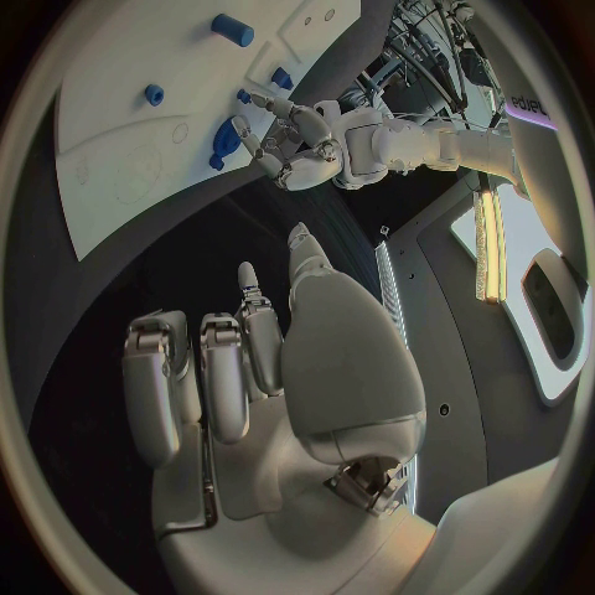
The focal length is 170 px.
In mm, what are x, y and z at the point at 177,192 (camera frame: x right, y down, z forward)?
(-198, -144, 226)

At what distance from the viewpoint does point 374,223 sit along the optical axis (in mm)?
2804

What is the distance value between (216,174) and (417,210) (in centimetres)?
339.5

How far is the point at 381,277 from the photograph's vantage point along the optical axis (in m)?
2.709

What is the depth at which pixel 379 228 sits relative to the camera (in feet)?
9.321

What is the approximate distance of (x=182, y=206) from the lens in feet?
0.862

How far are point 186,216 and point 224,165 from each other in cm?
11.6

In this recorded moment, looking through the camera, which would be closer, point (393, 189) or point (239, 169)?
point (239, 169)

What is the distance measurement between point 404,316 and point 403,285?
0.443 meters

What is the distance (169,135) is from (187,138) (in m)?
0.032

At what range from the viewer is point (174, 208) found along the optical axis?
0.241 m

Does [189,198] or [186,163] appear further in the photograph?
[189,198]

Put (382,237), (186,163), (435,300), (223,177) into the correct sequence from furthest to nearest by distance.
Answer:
(382,237), (435,300), (223,177), (186,163)

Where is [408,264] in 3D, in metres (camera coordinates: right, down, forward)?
(1.813, -0.403, 2.233)

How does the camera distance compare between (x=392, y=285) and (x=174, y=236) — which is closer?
(x=174, y=236)

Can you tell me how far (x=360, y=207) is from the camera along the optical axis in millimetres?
2680

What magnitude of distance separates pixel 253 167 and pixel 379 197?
111.73 inches

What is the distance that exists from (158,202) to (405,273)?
281.5 centimetres

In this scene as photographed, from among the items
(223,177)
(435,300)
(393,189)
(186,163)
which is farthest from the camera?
(393,189)

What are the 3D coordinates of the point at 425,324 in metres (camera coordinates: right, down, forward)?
(1.601, 0.265, 1.626)

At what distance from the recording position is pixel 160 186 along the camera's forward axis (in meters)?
0.165

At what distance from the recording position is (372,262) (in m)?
2.745

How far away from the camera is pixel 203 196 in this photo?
31.4 cm
